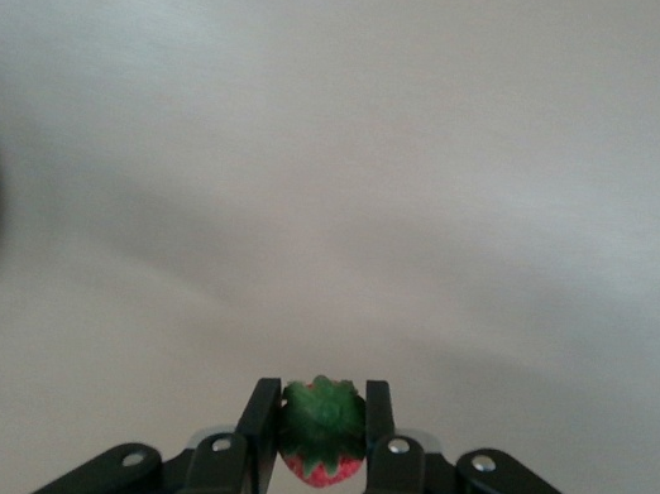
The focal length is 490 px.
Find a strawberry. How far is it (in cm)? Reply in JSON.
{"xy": [321, 420], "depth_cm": 14.6}
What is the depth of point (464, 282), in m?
0.296
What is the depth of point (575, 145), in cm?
28.2
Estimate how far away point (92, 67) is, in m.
0.269
